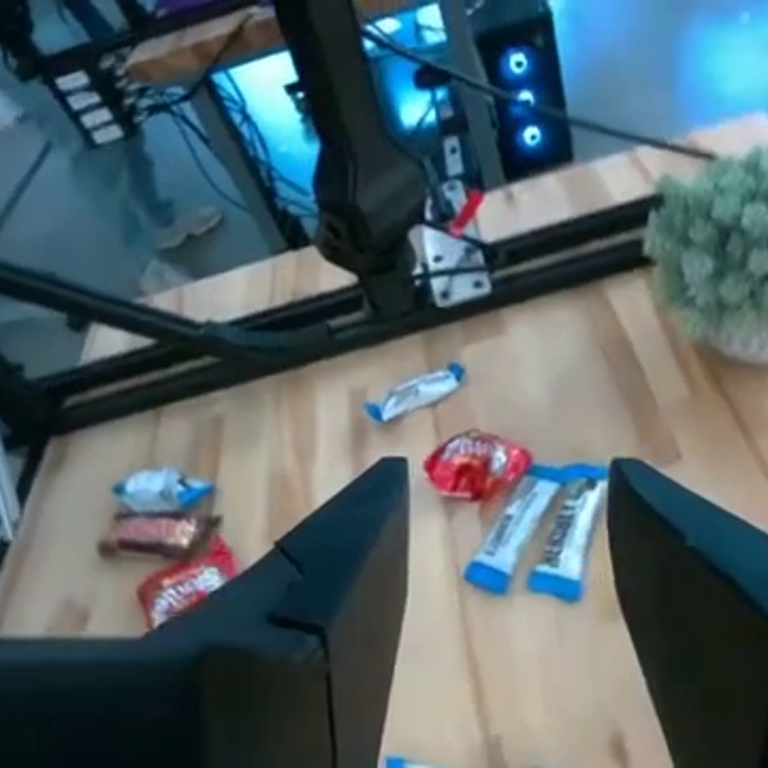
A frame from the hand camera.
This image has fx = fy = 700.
Operator: How far would the fingers have to move in a straight line to touch the red packet at column 478, row 461? Measure in millimeters. A rough figure will do.
Robot: 378 mm
